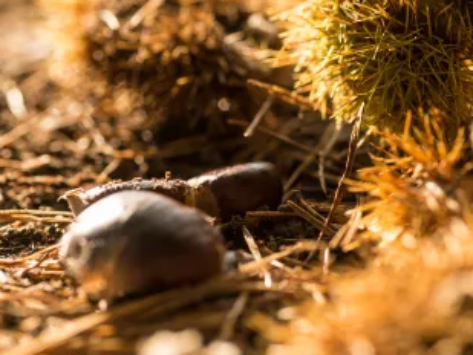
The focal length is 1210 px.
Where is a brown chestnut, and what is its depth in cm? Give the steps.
Position in the image: (140, 245)
Endpoints: (60, 250), (222, 242)
Size in pixels = sqrt((222 - 60)^2 + (250 - 242)^2) = 162 px
Real size: about 2.8 cm
Depth = focal length * real size / size in pixels = 1210 * 2.8 / 162 = 20.9 cm
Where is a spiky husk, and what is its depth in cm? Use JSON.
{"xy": [424, 0], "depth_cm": 25.0}
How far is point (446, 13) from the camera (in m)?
0.249
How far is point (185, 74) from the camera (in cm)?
30.3
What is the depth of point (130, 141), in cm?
32.0
